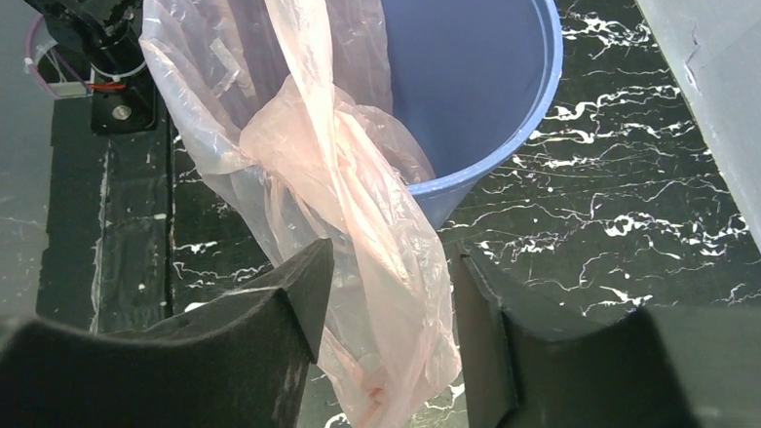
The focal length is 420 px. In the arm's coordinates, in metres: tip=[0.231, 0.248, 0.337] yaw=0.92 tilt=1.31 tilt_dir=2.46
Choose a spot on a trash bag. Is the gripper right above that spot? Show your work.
Trash bag: pixel (266, 43)
Spot straight below the gripper: (387, 256)
Gap right in the picture ≈ -0.089 m
Gap up in the picture ≈ 0.198 m
Picture right, in the arm's axes = (cos(yaw), sin(yaw)) = (cos(0.92), sin(0.92)) = (0.606, 0.796)
Picture up, in the arm's axes = (-sin(yaw), cos(yaw)) = (-0.796, 0.606)
Move = gap right × picture right + gap up × picture up = -0.089 × (0.606, 0.796) + 0.198 × (-0.796, 0.606) = (-0.212, 0.049) m
Goal = tip + move = (0.231, 0.248) + (-0.212, 0.049) = (0.019, 0.297) m
Length of the move = √((-0.212)² + 0.049²) = 0.218 m
Lined up (within 0.02 m)? 0.218 ≥ 0.02, so no
